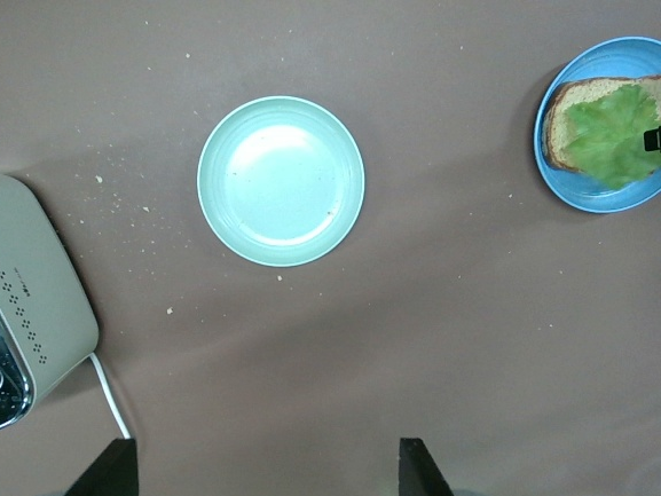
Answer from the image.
gripper-closest of the toaster and the blue plate at <280, 171>: The toaster
